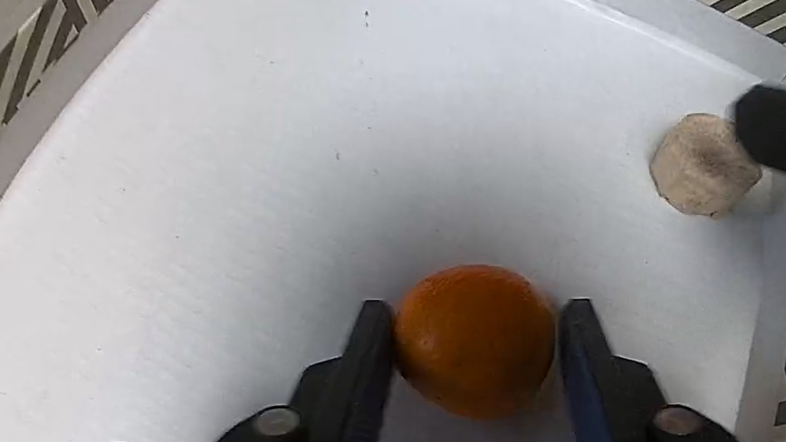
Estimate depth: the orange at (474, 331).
102 millimeters from the camera.
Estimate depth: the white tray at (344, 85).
163 millimeters from the camera.
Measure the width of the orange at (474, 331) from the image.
Maybe 31 millimeters.
